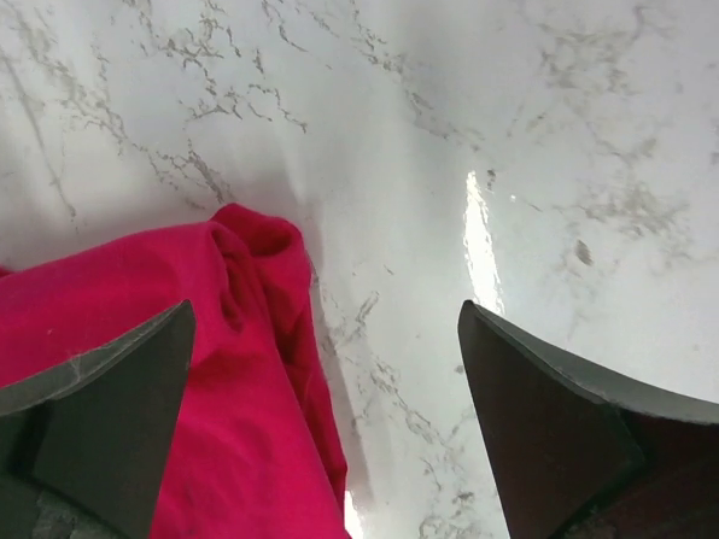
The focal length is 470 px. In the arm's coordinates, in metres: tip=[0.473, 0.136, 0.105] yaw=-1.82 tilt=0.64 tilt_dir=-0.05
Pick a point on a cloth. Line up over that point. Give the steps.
Cloth: pixel (256, 466)
Going straight down, the gripper lands at: (350, 255)
Error right in the image ≈ -0.039 m
Error up in the image ≈ -0.094 m
Image right, in the arm's axes = (cos(yaw), sin(yaw)) = (cos(-1.82), sin(-1.82)) = (-0.247, -0.969)
Image up, in the arm's axes = (-sin(yaw), cos(yaw)) = (0.969, -0.247)
Move = error right × image right + error up × image up = -0.039 × (-0.247, -0.969) + (-0.094) × (0.969, -0.247) = (-0.081, 0.061) m
Target = tip + move = (0.473, 0.136) + (-0.081, 0.061) = (0.392, 0.197) m
Length of the move = √((-0.081)² + 0.061²) = 0.101 m
Lined up to begin with (within 0.02 m)? 0.101 ≥ 0.02, so no
